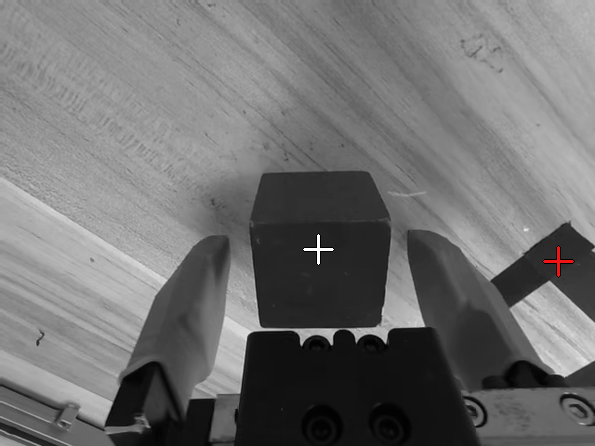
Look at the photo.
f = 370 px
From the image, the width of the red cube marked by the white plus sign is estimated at 4 cm.
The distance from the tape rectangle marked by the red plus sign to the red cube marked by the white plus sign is 12 cm.
